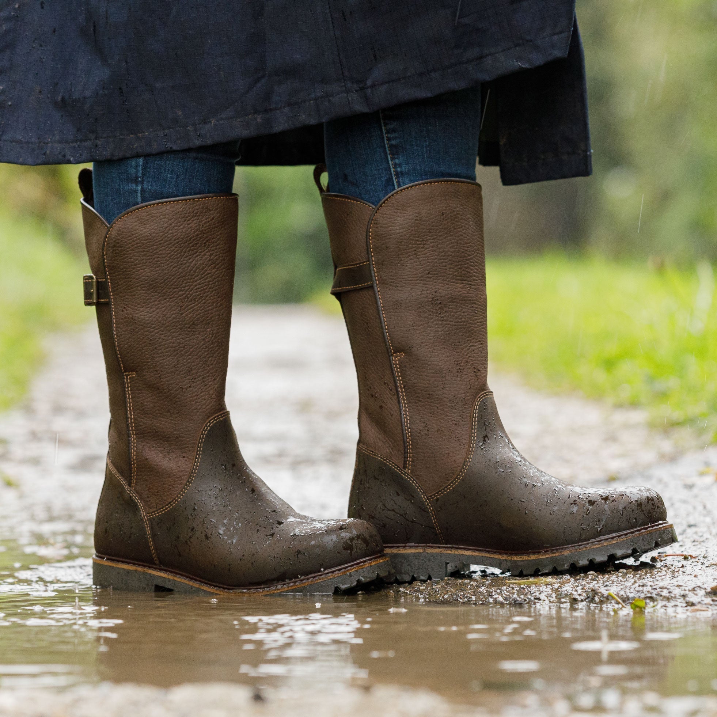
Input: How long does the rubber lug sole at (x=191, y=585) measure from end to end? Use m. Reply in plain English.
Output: It's about 0.29 metres long.
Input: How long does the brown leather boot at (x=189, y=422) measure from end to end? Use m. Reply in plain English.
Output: It's about 0.44 metres long.
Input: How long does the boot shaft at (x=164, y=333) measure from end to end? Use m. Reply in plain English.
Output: It's about 0.31 metres long.
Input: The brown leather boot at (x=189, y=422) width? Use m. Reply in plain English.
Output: Probably around 0.12 metres.
